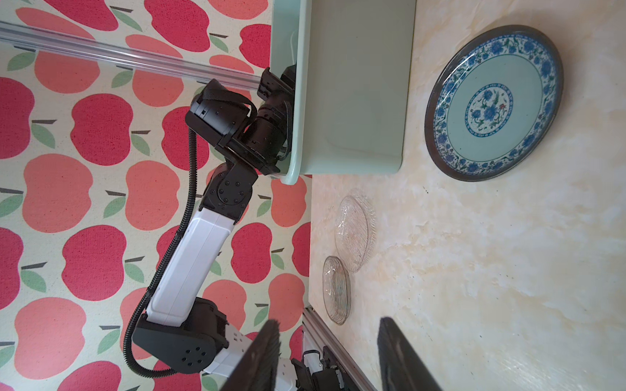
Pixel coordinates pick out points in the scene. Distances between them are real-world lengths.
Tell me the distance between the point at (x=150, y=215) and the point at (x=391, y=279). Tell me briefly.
Straight line: 68.7cm.

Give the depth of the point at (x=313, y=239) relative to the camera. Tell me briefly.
About 79.3cm from the camera.

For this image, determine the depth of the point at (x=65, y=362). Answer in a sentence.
The point at (x=65, y=362) sits about 67.0cm away.

